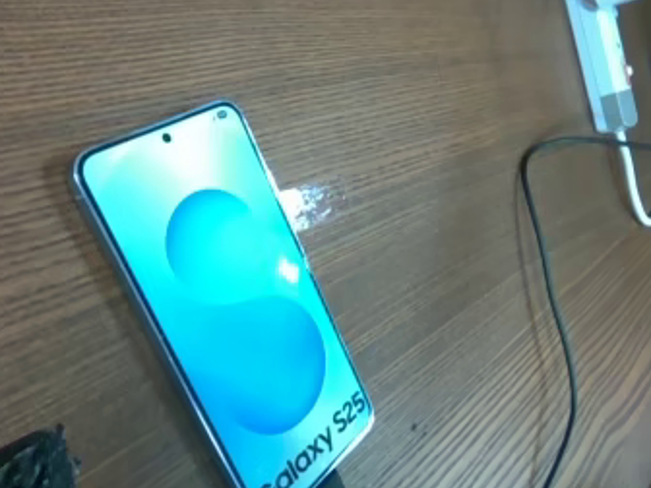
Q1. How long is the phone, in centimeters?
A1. 14.3

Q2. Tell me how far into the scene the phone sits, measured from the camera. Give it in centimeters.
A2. 21.2

